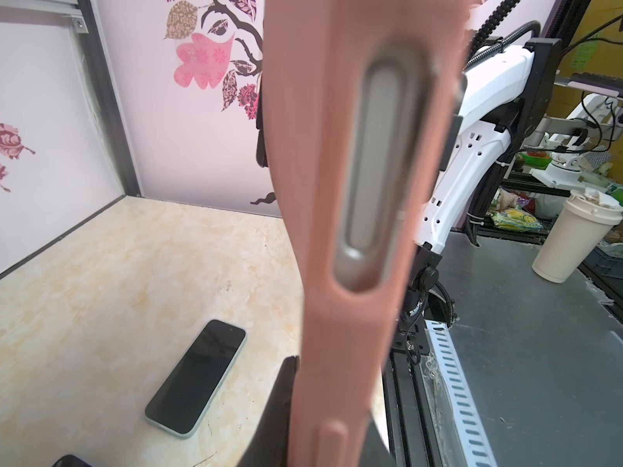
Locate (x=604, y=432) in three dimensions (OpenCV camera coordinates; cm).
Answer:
(40.6, 25.8, 37.3)

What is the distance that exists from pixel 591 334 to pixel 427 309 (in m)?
0.31

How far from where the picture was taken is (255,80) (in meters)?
0.63

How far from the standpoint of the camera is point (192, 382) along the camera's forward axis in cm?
37.3

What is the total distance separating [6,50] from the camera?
490 mm

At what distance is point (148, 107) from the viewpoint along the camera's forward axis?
0.70 metres

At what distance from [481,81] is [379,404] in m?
0.41

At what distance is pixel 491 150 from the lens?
36.8 cm

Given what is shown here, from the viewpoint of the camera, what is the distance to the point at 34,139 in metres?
0.57

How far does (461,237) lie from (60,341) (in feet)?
2.89

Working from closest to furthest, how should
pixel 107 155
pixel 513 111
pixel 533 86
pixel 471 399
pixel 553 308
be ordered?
pixel 533 86, pixel 513 111, pixel 471 399, pixel 553 308, pixel 107 155

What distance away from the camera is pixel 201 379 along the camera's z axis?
1.238ft

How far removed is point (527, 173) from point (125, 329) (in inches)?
59.75

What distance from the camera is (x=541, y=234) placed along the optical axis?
767 millimetres

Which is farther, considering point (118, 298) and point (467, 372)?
point (118, 298)

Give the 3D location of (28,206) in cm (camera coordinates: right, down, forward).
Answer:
(-61.4, -5.6, 56.6)

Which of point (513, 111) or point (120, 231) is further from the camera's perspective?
point (120, 231)
